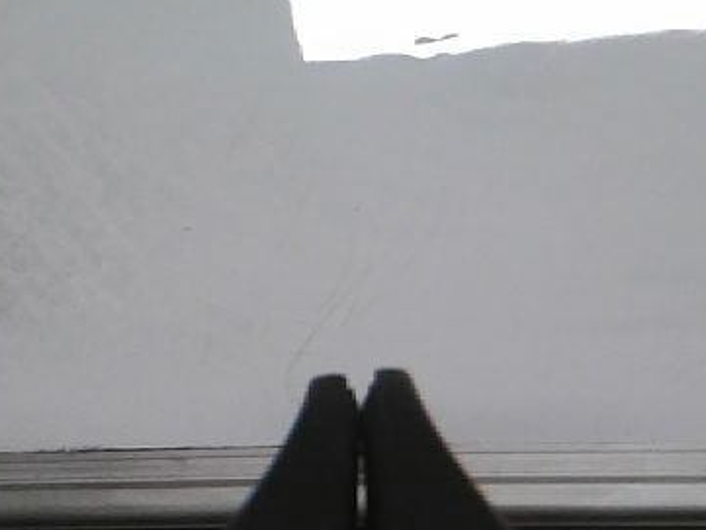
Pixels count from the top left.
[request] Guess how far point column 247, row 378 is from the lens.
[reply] 29.6 cm.
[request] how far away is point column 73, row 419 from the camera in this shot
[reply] 30.2 cm.
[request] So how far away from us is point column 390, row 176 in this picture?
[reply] 30.2 cm.
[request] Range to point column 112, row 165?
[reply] 31.9 cm.
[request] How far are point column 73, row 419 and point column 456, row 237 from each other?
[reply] 13.1 cm.
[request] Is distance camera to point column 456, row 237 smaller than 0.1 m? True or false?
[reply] False.
